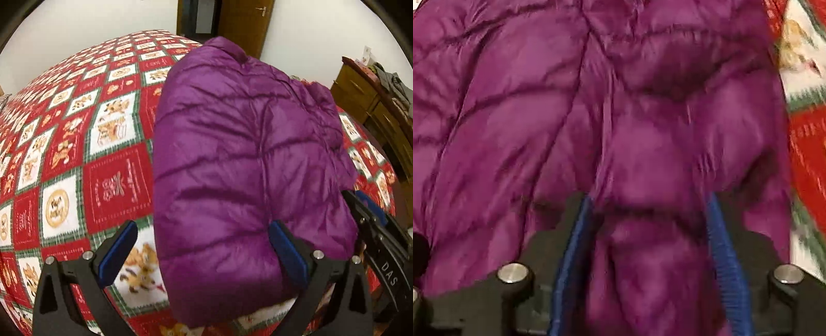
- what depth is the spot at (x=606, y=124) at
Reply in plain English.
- The spot at (x=606, y=124) sits 13.4cm from the camera.
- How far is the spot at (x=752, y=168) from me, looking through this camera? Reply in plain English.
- The scene depth at the spot at (x=752, y=168) is 12.3cm.
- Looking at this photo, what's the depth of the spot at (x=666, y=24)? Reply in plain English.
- The depth of the spot at (x=666, y=24) is 15.3cm.
